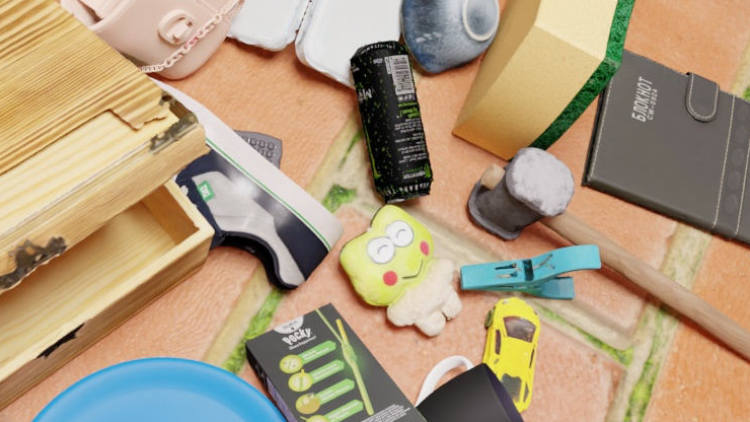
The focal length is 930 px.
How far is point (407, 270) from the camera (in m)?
0.78
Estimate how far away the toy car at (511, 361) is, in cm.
81.7
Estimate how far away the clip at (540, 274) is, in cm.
83.2
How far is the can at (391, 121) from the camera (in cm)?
81.9
